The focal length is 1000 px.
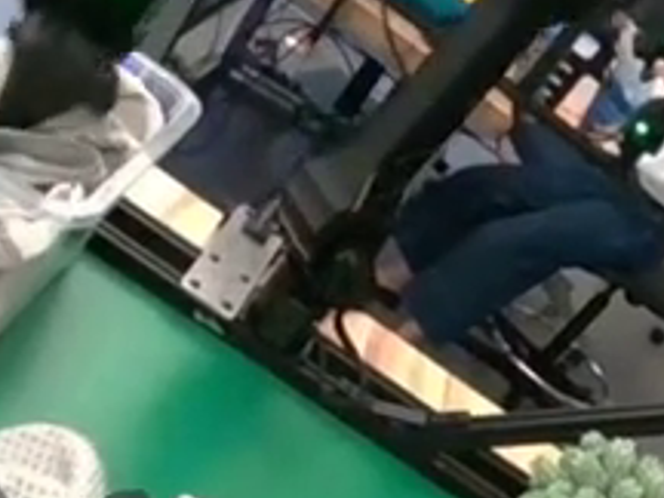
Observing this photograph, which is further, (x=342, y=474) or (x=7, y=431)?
(x=342, y=474)

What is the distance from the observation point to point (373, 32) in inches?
76.74

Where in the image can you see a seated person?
(656,189)

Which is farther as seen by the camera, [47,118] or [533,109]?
[533,109]

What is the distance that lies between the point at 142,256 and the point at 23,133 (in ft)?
0.748

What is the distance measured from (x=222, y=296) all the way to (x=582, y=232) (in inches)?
70.15

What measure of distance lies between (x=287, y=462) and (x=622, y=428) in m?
0.309

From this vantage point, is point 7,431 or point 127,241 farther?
point 127,241

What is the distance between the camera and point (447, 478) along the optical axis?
0.836 meters

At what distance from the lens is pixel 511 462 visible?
854 mm

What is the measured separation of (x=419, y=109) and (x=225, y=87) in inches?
87.95

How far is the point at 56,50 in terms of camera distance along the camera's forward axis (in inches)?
21.47

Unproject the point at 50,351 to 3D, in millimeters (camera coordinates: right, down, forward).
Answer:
(-196, 73, 689)

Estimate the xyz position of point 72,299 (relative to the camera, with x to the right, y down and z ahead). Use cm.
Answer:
(-19.6, 3.9, 74.8)

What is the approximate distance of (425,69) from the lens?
2.331 ft

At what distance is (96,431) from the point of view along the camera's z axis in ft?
2.148

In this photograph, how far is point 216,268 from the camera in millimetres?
831

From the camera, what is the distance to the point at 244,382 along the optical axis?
79.7 cm
